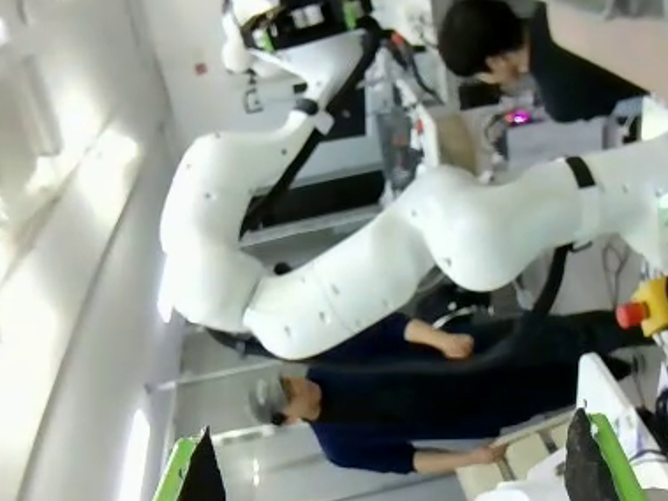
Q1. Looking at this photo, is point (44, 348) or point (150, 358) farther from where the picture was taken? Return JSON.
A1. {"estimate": "point (150, 358)"}

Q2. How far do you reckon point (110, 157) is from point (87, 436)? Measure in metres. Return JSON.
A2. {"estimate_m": 1.81}

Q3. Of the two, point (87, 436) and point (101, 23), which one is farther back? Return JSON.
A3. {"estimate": "point (101, 23)"}

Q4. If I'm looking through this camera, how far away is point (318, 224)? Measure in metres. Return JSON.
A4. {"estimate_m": 5.14}

